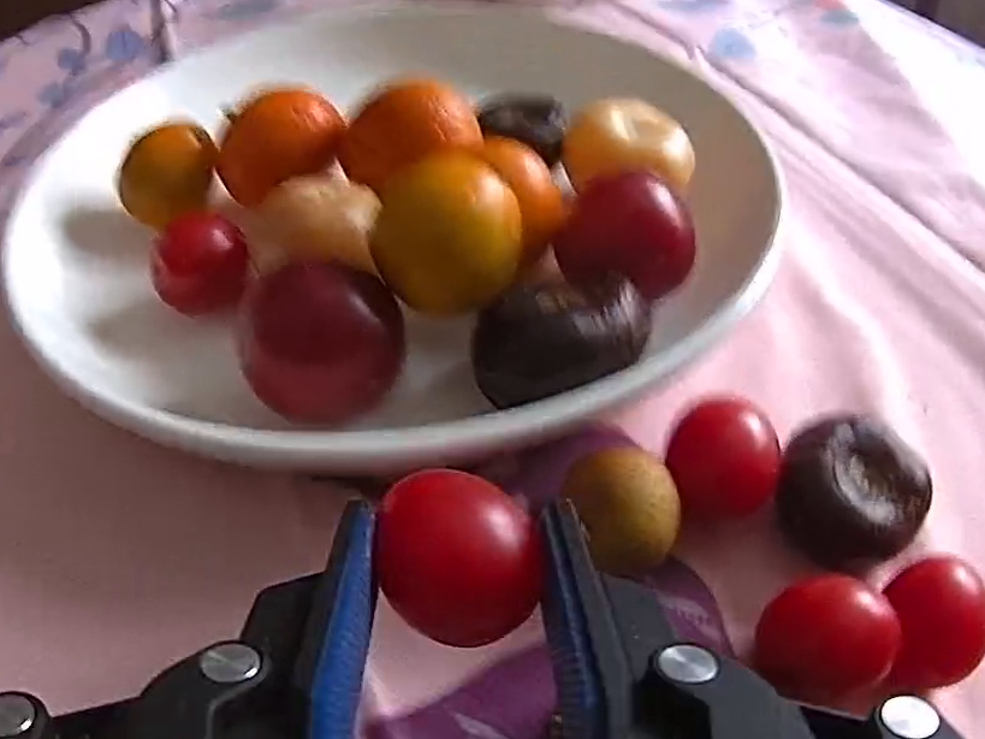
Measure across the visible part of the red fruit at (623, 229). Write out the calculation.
Physical size: about 3.5 cm
Edge pixels: (568, 217), (695, 246)
Size in the image = sqrt((695 - 568)^2 + (246 - 217)^2) = 130 px
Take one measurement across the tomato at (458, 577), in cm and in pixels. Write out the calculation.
Physical size: about 2.8 cm
Edge pixels: (458, 472), (458, 645)
Size in the image = 645 - 472 = 173 px
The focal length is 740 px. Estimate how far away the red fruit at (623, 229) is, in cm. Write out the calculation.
Distance = focal length * physical size / size in the image = 740 * 3.5 / 130 = 19.9 cm
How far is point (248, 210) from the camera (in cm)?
24.8
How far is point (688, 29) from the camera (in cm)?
37.7
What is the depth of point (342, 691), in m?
0.081
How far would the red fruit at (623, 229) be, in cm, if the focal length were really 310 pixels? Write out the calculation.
Distance = focal length * physical size / size in the image = 310 * 3.5 / 130 = 8.3 cm
